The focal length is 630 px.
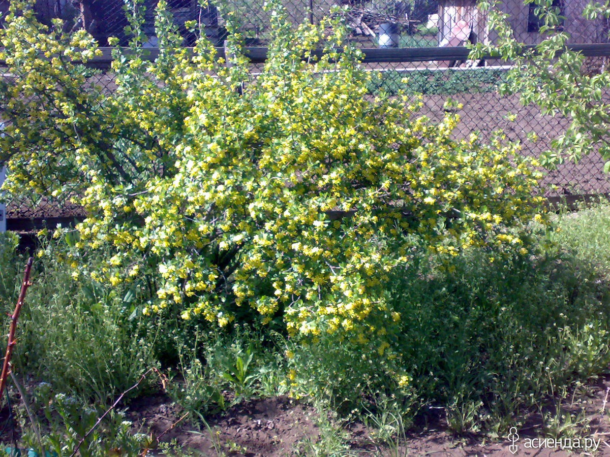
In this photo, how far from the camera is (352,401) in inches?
106

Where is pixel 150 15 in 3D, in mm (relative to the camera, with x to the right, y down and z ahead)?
(-2161, -2979, 8758)

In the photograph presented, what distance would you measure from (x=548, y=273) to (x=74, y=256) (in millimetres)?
2527

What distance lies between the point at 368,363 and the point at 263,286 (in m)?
0.67

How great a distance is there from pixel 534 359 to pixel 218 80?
203 cm

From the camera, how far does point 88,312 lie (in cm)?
319

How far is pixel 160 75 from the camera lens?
3309mm

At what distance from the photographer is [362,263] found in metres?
2.42

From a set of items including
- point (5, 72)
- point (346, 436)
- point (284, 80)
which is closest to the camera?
point (346, 436)

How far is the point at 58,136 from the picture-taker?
10.9ft

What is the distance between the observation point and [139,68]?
10.7ft

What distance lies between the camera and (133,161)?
3533 millimetres

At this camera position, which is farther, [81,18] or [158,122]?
[81,18]

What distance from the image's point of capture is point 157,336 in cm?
307

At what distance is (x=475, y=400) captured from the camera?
9.39 feet

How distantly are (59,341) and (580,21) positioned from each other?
21.2 feet

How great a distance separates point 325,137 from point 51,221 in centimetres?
270

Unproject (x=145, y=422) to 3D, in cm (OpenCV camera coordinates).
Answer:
(-70, 86, 275)

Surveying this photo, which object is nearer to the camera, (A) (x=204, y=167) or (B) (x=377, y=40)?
(A) (x=204, y=167)

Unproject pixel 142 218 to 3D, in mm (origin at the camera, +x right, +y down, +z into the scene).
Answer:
(-795, -51, 3062)

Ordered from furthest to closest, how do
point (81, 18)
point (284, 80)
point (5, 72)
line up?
point (81, 18), point (5, 72), point (284, 80)

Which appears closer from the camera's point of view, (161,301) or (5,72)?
(161,301)

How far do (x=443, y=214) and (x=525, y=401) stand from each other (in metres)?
0.94
